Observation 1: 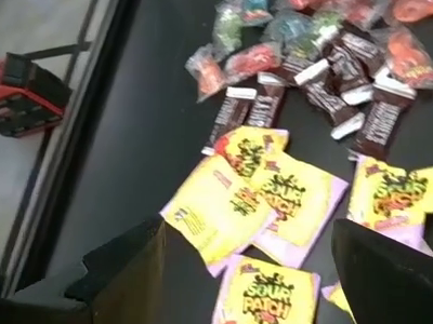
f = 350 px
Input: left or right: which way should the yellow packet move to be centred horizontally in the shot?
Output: Left.
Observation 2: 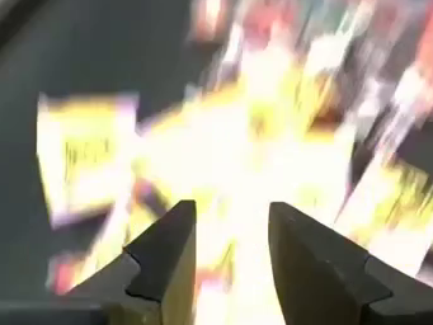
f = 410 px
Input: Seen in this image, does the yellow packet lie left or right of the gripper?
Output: Left.
